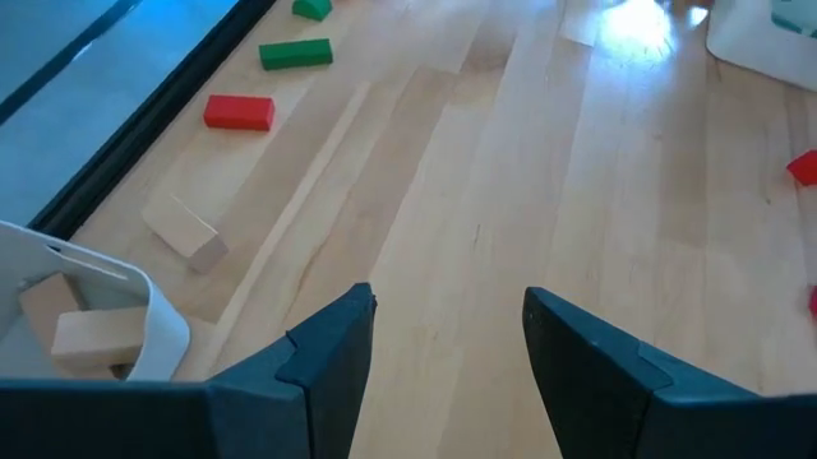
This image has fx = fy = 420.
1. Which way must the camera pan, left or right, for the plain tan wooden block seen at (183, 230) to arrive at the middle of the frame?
left
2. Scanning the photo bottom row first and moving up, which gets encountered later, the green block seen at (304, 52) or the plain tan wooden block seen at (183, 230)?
the green block
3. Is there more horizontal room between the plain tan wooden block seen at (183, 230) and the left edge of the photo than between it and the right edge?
no
